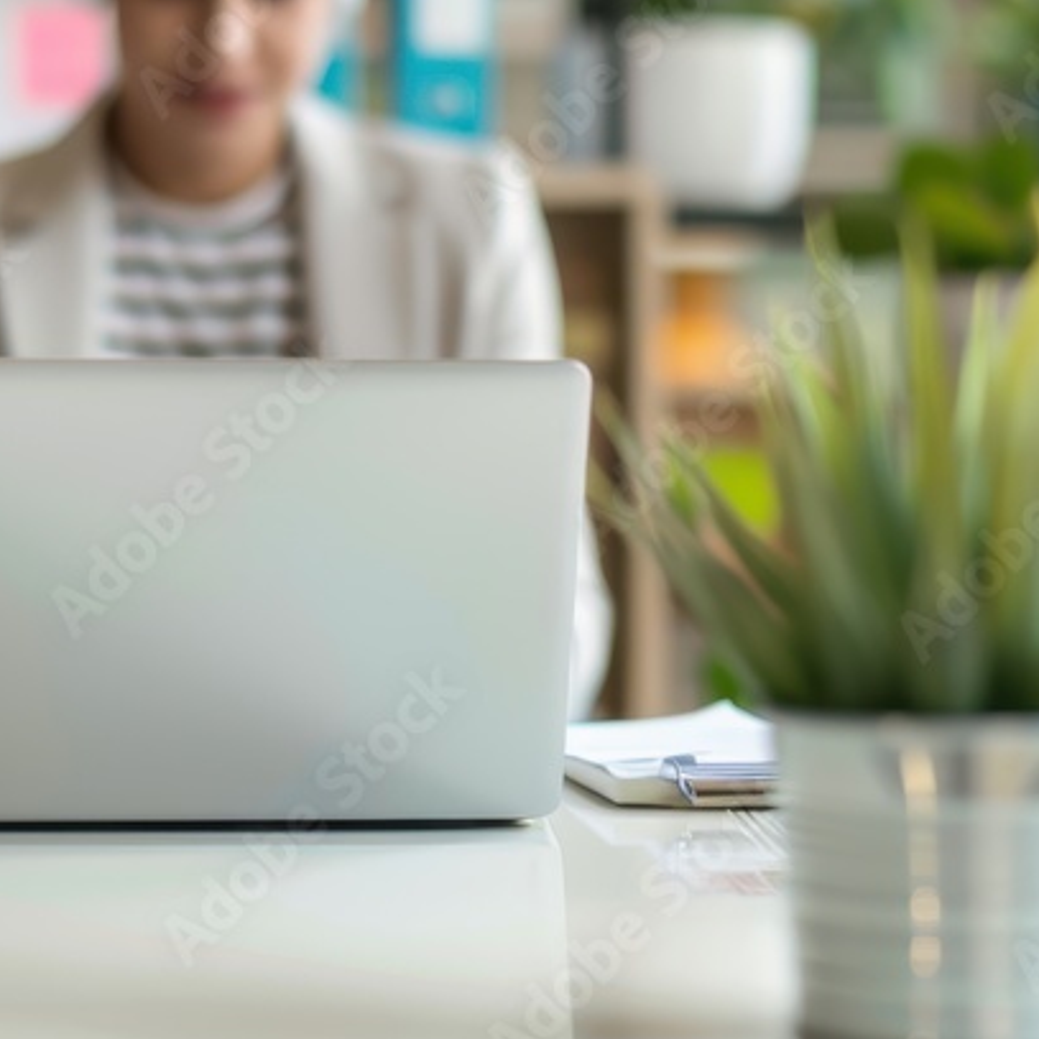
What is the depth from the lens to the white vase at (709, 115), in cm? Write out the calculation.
Edge pixels: (720, 16), (720, 210)
Real span parallel to the image plane ≈ 21.3 cm
Apparent span = 210 − 16 = 194 px
Focal length ≈ 2430 px
Depth = focal length × real span / apparent span = 2430 × 21.3 / 194 = 266.8 cm
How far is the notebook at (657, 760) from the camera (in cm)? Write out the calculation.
Edge pixels: (565, 754), (775, 754)
Real span parallel to the image plane ≈ 10.8 cm
Apparent span = 775 − 565 = 210 px
Depth = focal length × real span / apparent span = 2430 × 10.8 / 210 = 125.0 cm
